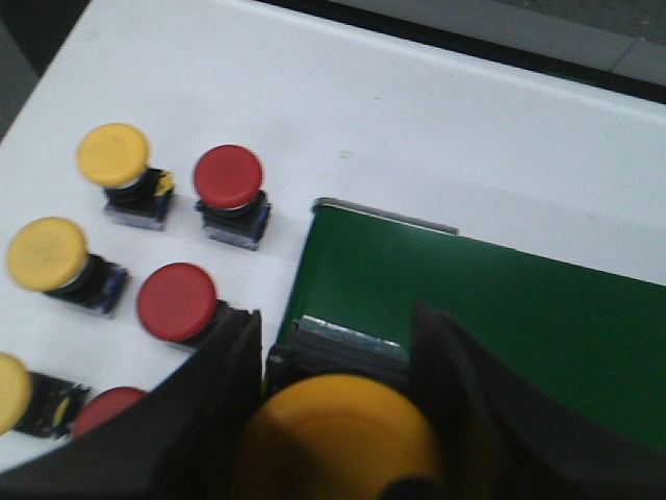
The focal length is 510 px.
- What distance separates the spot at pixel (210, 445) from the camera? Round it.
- about 0.08 metres
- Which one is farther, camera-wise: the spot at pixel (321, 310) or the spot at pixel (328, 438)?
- the spot at pixel (321, 310)
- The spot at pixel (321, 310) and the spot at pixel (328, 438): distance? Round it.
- about 0.16 metres
